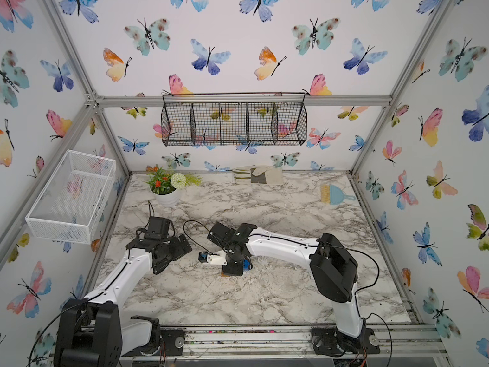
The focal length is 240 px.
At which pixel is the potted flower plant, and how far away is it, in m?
(165, 186), 0.980 m
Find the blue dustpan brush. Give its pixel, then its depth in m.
(331, 194), 1.138 m
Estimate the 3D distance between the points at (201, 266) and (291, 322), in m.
0.369
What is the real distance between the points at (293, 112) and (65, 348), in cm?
98.7
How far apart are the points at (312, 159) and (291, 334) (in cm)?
80.6
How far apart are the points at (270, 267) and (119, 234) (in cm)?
63.6
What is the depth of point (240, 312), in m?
0.816
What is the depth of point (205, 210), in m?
1.090
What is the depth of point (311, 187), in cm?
117.5
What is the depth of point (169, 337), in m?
0.759
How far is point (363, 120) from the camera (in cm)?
103.8
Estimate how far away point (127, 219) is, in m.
1.057
